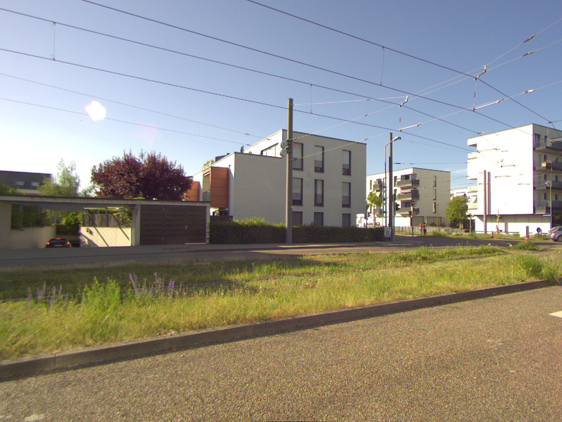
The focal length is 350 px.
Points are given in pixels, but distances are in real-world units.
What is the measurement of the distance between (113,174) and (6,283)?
71.1 ft

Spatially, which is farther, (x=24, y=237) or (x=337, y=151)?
(x=337, y=151)

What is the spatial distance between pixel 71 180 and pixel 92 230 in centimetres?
2827

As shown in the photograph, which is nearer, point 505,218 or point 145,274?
point 145,274

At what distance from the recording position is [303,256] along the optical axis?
44.7 ft

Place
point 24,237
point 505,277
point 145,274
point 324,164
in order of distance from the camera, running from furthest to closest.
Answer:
point 324,164 → point 24,237 → point 145,274 → point 505,277

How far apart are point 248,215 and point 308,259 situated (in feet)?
50.1

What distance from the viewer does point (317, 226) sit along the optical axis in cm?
2592

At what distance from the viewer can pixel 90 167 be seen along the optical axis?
32125mm

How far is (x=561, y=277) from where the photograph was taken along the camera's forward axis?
8.33 meters

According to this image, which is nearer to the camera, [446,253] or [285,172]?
[446,253]

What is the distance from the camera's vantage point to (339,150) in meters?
32.3

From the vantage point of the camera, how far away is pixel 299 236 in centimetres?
2545

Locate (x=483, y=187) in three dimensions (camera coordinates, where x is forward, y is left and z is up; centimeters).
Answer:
(5774, -3466, 377)

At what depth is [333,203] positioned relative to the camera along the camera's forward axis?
104ft

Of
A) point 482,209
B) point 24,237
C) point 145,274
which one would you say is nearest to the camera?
point 145,274

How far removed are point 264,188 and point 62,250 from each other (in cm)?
1528

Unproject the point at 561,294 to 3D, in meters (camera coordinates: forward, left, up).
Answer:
(6.57, -5.53, -1.59)

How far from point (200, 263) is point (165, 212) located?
13.5 metres

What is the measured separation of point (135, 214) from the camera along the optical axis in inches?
804

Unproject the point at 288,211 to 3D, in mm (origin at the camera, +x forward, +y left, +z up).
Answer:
(24520, -530, -70)

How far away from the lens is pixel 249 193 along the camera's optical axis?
90.8 ft

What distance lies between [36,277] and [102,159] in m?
26.2
